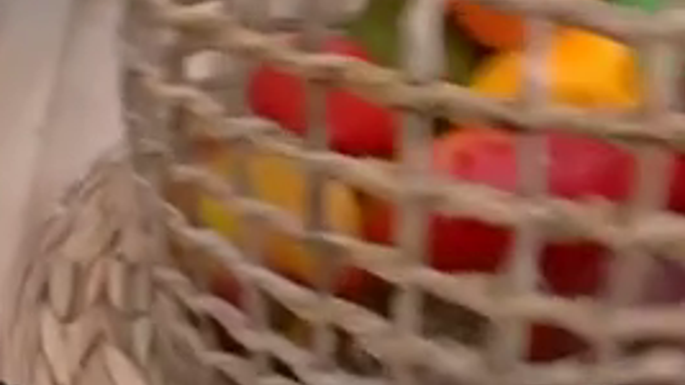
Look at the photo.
How far away does the surface at (527, 355) sit from the point where this was shot (inches)? Reply in plain English. Answer: The camera is 8.6 inches from the surface at (527, 355).
i need the depth for the surface at (170, 299)
[inches] Reply in plain English. Answer: The depth is 11.1 inches.
Tell me the distance from the camera to the surface at (563, 127). [inches] Reply in plain English. Answer: Looks like 7.6 inches.
Check which of the surface at (352, 329) and the surface at (32, 242) is farther from the camera. Reply in plain English. Answer: Probably the surface at (32, 242).
Which is nearer to us in this shot, the surface at (170, 350) or the surface at (65, 96)? Reply in plain English. Answer: The surface at (170, 350) is in front.
Length of the straight line joining the surface at (527, 355) and the surface at (32, 242) (inches)? Reply in plain English. Answer: Roughly 10.3 inches.
Let me check the distance from the surface at (65, 96) to the surface at (170, 350). [inches] Reply in plain English. Answer: Looks like 9.0 inches.
